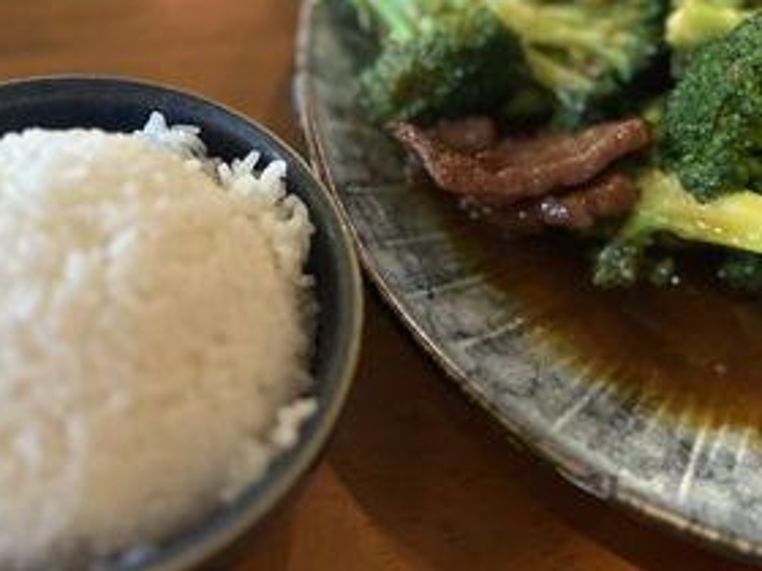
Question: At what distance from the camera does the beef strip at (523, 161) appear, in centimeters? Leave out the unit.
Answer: 47.5

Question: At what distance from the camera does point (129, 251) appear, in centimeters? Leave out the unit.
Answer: 39.1

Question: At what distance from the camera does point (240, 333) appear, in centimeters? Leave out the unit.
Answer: 39.4

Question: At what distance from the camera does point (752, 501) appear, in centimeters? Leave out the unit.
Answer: 42.6

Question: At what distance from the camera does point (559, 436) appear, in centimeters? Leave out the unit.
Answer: 42.8

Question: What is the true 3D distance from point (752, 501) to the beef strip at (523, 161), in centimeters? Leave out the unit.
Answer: 9.6

